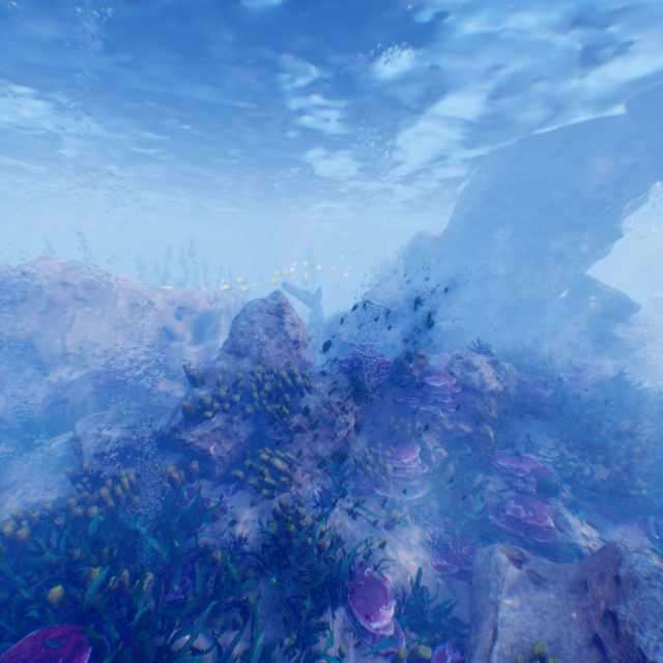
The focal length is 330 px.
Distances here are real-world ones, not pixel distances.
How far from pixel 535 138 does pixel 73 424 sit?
24518 millimetres

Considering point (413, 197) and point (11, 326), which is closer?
point (11, 326)

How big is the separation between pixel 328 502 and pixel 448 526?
8.37 feet

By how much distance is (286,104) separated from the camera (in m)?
14.9

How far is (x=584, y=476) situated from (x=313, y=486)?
6481 millimetres

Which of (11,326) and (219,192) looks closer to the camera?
(11,326)

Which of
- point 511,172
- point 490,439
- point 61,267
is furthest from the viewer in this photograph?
point 511,172

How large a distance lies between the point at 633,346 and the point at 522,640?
17.8 m

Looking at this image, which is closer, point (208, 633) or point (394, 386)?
point (208, 633)

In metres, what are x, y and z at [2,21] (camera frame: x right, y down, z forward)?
(-10.05, -9.48, 10.13)

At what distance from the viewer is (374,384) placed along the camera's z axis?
846cm

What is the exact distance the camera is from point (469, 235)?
21.6 m

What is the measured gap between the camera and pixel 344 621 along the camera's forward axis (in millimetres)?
5238

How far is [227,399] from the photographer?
797 cm

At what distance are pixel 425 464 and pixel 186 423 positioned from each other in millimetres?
5539

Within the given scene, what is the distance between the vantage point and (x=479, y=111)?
15156mm

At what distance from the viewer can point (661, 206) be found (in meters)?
35.1

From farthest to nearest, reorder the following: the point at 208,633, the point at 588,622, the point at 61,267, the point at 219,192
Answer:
the point at 219,192 → the point at 61,267 → the point at 208,633 → the point at 588,622

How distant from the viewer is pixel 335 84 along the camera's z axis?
13.2 metres

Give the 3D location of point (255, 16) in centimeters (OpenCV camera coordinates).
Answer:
(-223, -923, 970)

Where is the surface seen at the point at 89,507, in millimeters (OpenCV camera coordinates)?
(-4452, 3232, 6102)

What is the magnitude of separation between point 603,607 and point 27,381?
16269 mm

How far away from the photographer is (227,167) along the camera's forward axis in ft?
80.5
